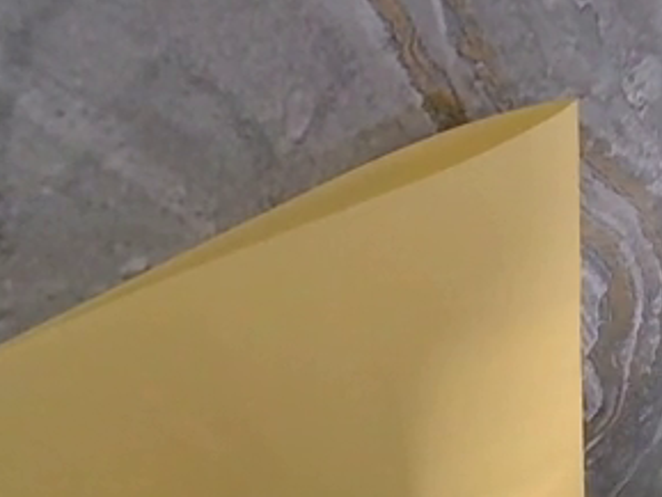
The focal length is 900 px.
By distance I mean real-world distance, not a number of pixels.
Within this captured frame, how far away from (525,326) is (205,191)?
40 millimetres

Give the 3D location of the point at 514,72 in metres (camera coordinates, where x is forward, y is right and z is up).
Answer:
(0.086, 0.018, 0.017)

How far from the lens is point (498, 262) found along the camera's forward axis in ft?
0.290

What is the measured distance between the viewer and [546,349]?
0.097 m

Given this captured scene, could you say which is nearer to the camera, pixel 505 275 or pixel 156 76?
pixel 156 76

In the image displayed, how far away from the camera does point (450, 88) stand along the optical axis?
8.2 cm

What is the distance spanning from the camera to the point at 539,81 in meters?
0.089

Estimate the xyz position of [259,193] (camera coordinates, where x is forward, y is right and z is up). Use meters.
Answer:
(0.073, -0.006, 0.004)

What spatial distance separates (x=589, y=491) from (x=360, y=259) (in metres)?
0.059

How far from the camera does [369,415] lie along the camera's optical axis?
0.274 feet

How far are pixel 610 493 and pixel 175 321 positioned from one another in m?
0.077

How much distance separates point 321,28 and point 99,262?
25 mm

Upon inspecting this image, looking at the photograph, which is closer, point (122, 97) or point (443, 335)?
point (122, 97)

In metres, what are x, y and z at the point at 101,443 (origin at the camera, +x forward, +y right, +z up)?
(0.068, -0.017, -0.015)

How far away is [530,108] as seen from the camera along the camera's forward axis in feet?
0.291

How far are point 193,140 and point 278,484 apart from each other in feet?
0.103

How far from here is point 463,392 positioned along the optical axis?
0.091m

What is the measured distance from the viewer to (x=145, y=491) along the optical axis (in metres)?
0.071

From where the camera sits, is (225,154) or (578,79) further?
(578,79)

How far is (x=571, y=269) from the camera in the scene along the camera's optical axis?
96 millimetres

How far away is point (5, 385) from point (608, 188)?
0.067 m
